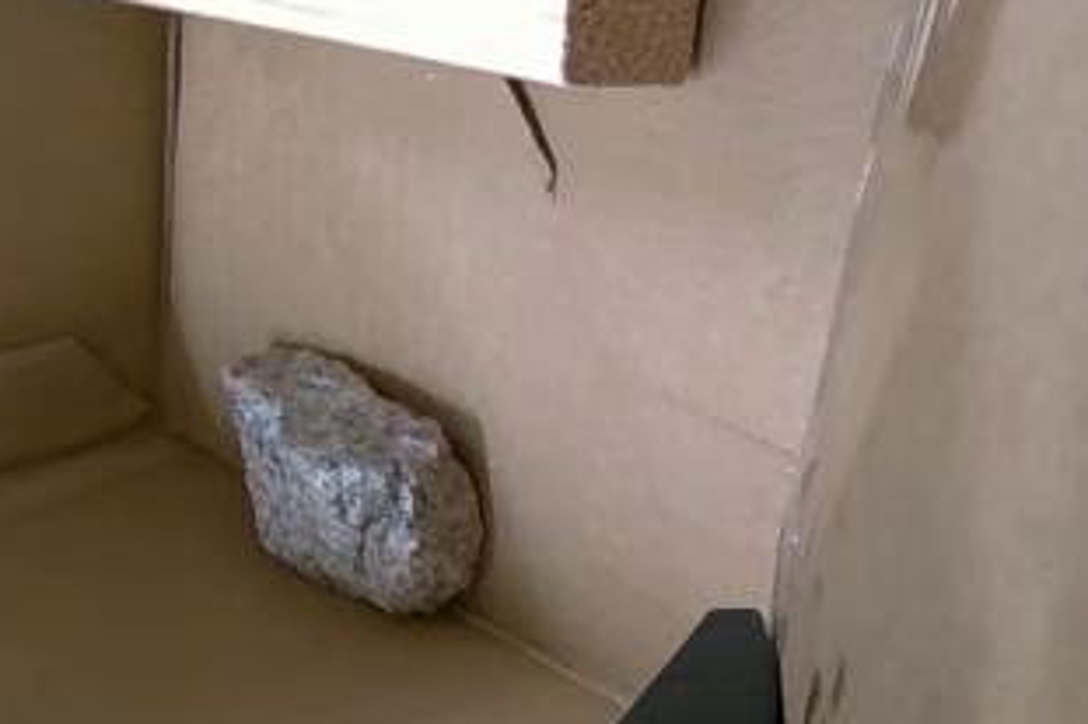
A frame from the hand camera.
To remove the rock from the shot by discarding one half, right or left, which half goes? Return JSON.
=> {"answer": "left"}
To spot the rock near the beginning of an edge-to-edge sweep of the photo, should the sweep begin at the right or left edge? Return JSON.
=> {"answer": "left"}
